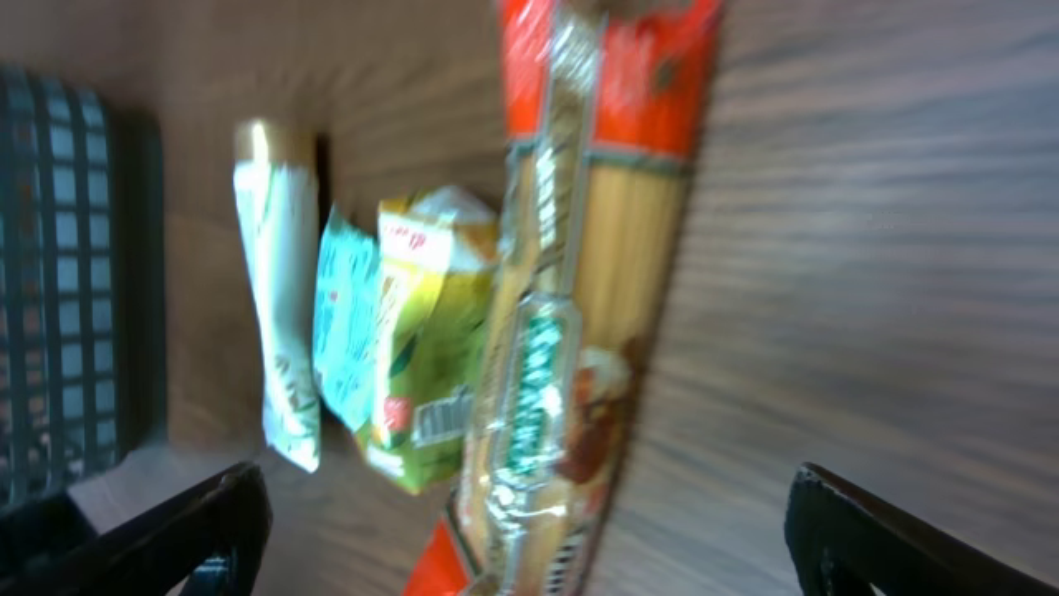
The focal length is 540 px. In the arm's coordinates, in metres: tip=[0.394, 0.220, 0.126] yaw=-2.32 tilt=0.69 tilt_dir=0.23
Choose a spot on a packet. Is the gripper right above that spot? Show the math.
Packet: pixel (439, 232)
Going straight down, the gripper lands at: (726, 368)
Gap right in the image ≈ -0.105 m
Gap up in the image ≈ 0.053 m
Image right, in the arm's axes = (cos(yaw), sin(yaw)) = (cos(-2.32), sin(-2.32)) = (-0.681, -0.732)
Image up, in the arm's axes = (-sin(yaw), cos(yaw)) = (0.732, -0.681)
Move = gap right × image right + gap up × image up = -0.105 × (-0.681, -0.732) + 0.053 × (0.732, -0.681) = (0.110, 0.041) m
New position = tip + move = (0.394, 0.220) + (0.110, 0.041) = (0.504, 0.261) m
Length of the move = √(0.110² + 0.041²) = 0.117 m
Lined up (within 0.02 m)? 0.117 ≥ 0.02, so no
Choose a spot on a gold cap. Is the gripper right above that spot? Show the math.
Gold cap: pixel (270, 141)
Going straight down, the gripper lands at: (726, 368)
Gap right in the image ≈ -0.255 m
Gap up in the image ≈ 0.111 m
Image right, in the arm's axes = (cos(yaw), sin(yaw)) = (cos(-2.32), sin(-2.32)) = (-0.681, -0.732)
Image up, in the arm's axes = (-sin(yaw), cos(yaw)) = (0.732, -0.681)
Move = gap right × image right + gap up × image up = -0.255 × (-0.681, -0.732) + 0.111 × (0.732, -0.681) = (0.255, 0.111) m
New position = tip + move = (0.394, 0.220) + (0.255, 0.111) = (0.649, 0.331) m
Length of the move = √(0.255² + 0.111²) = 0.278 m
Lined up (within 0.02 m)? 0.278 ≥ 0.02, so no
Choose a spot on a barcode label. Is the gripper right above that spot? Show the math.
Barcode label: pixel (439, 424)
Going straight down, the gripper lands at: (726, 368)
Gap right in the image ≈ -0.122 m
Gap up in the image ≈ -0.037 m
Image right, in the arm's axes = (cos(yaw), sin(yaw)) = (cos(-2.32), sin(-2.32)) = (-0.681, -0.732)
Image up, in the arm's axes = (-sin(yaw), cos(yaw)) = (0.732, -0.681)
Move = gap right × image right + gap up × image up = -0.122 × (-0.681, -0.732) + (-0.037) × (0.732, -0.681) = (0.056, 0.115) m
New position = tip + move = (0.394, 0.220) + (0.056, 0.115) = (0.450, 0.335) m
Length of the move = √(0.056² + 0.115²) = 0.128 m
Lined up (within 0.02 m)? 0.128 ≥ 0.02, so no
